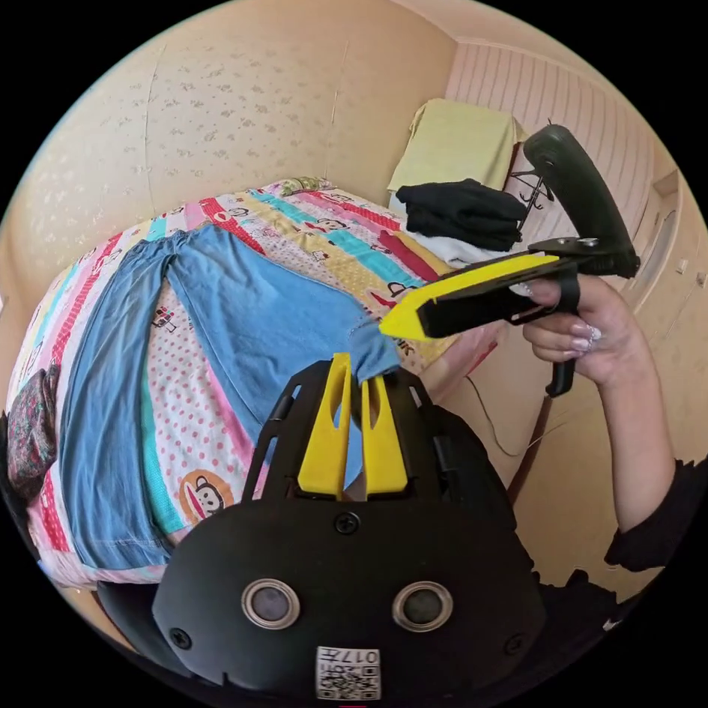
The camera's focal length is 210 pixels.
Work out how far the surface at (374, 242) is from the camera's viewpoint. (in mm)
Answer:
673
What's the distance to the surface at (374, 223) from the camera position (mm)?
Answer:
815
Check if the surface at (513, 400) is closer to camera than the surface at (378, 244).
Answer:
no
What's the distance to the surface at (505, 376) from the camera position (mm)?
Answer:
1302
Distance of the surface at (205, 392) from the lens (mm)?
Answer:
263
Can you tell how far the surface at (444, 228) is from the camera (mm)?
Answer:
441
